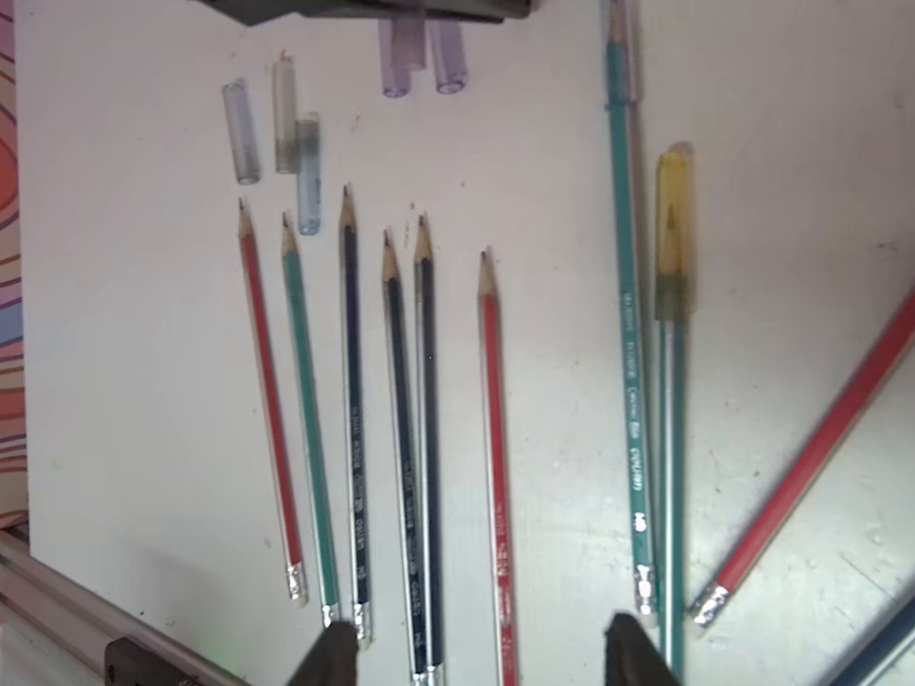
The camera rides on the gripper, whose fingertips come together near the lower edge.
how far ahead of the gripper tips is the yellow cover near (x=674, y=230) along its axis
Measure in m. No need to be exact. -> The fingertips would draw even with the yellow cover near (x=674, y=230) after a forward move of 0.12m.
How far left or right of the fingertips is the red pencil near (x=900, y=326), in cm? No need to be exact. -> To line the gripper up with the red pencil near (x=900, y=326), it needs to move 11cm to the right.
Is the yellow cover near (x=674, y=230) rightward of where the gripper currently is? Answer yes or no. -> Yes
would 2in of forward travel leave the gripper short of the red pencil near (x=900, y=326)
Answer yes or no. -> Yes
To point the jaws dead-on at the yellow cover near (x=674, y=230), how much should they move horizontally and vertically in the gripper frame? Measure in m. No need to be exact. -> The sideways and vertical offset from the gripper's axis to the yellow cover near (x=674, y=230) is 0.06m to the right and 0.02m up.
